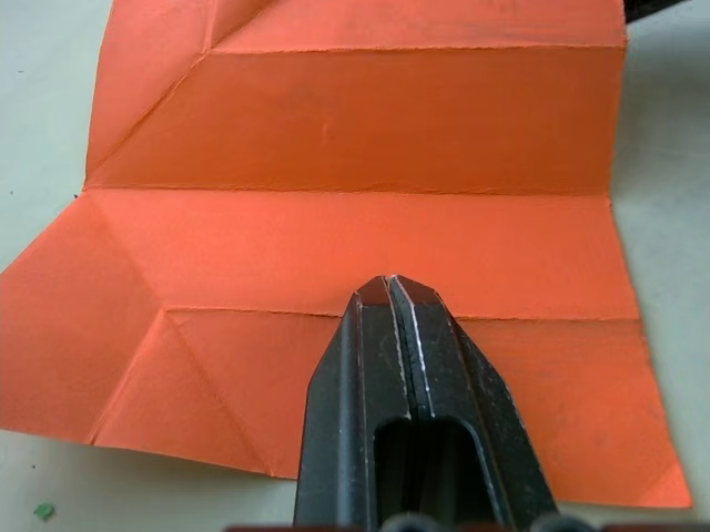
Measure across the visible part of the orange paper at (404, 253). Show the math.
Real size ≈ 14.9 cm
Endpoints: (23, 253), (621, 253)
Size in the image = 621 - 23 = 598 px
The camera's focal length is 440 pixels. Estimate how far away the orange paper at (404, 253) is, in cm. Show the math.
Distance = focal length · real size / size in the image = 440 · 14.9 / 598 = 11.0 cm
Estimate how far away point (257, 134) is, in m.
0.120
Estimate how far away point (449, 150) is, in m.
0.116
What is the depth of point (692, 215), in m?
0.112
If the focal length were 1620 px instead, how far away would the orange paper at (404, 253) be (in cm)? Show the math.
Distance = focal length · real size / size in the image = 1620 · 14.9 / 598 = 40.4 cm
